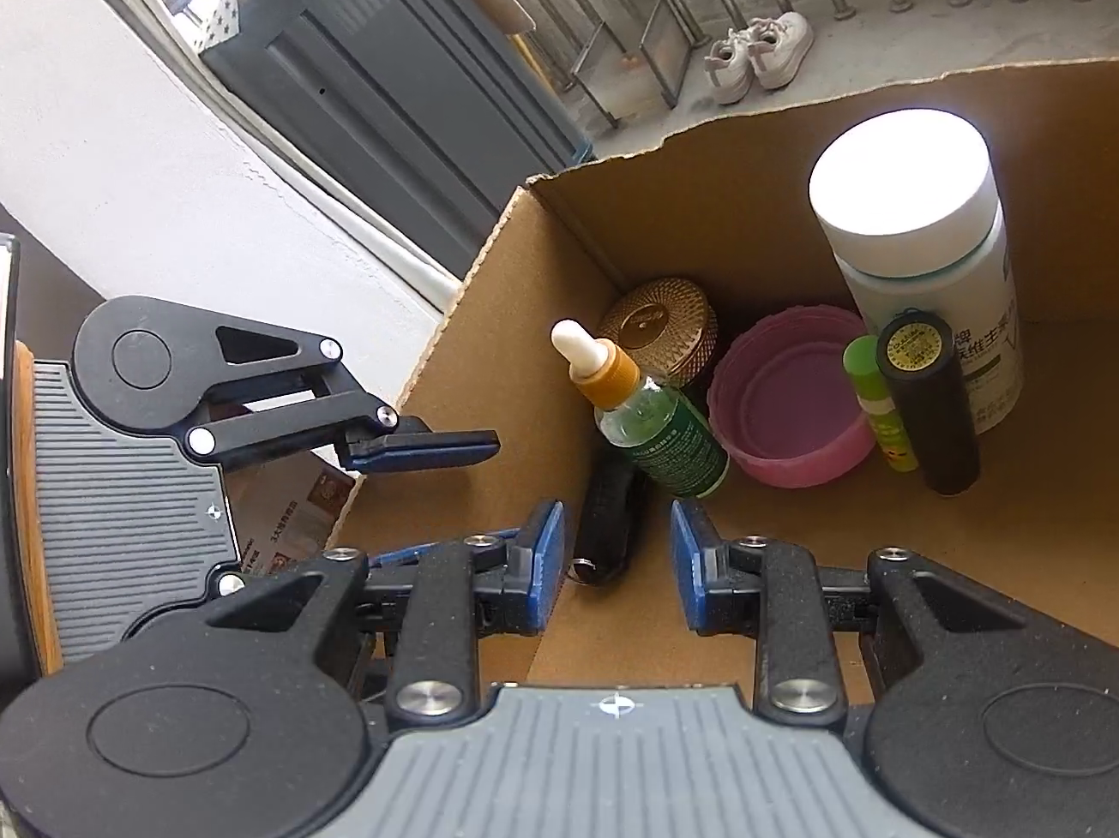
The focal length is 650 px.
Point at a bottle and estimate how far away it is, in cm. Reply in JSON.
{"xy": [644, 419], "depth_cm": 22.4}
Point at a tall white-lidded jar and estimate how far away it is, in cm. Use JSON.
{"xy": [901, 191], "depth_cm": 14.7}
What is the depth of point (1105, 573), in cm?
14.8
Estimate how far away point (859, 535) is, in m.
0.208
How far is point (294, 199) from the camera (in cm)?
80.7
